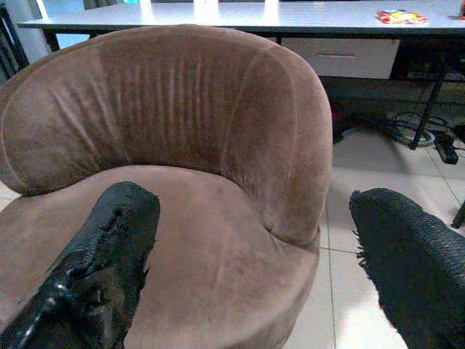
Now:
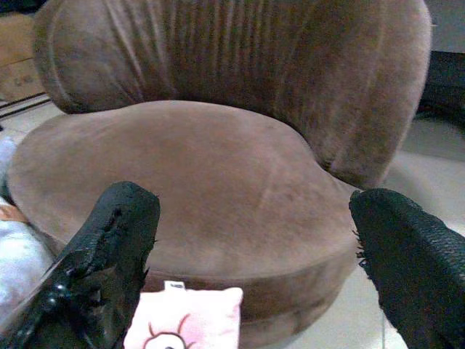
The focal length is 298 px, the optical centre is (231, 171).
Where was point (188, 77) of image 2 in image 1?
[140, 146]
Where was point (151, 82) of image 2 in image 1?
[105, 154]
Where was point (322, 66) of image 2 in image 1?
[255, 146]
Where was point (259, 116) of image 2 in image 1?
[209, 178]
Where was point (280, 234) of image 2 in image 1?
[234, 308]
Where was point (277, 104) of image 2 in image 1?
[223, 166]
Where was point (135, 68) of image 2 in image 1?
[88, 145]
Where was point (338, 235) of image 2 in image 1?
[281, 297]
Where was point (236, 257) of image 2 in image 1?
[201, 337]
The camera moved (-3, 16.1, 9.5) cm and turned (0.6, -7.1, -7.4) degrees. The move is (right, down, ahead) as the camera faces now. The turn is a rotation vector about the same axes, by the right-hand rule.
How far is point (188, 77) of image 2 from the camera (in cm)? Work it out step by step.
In image 1: (140, 146)
Lens distortion: small
Without the rotation = (140, 146) rotated by (-0.6, 7.1, 7.4) degrees = (183, 141)
Parallax in y = 141 - 77 = 64 px
Pixels from centre = 141 - 171 = -30 px
Depth = (focal length * move down - pixels from centre * move ahead) / parallax = (298 * 16.1 - (-30) * 9.5) / 64 = (4797.8 - (-285)) / 64 = 5082.8 / 64 = 79.4 cm
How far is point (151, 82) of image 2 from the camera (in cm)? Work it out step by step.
In image 1: (105, 154)
Lens distortion: small
Without the rotation = (105, 154) rotated by (-0.6, 7.1, 7.4) degrees = (149, 145)
Parallax in y = 145 - 82 = 63 px
Pixels from centre = 145 - 171 = -26 px
Depth = (focal length * move down - pixels from centre * move ahead) / parallax = (298 * 16.1 - (-26) * 9.5) / 63 = (4797.8 - (-247)) / 63 = 5044.8 / 63 = 80.1 cm
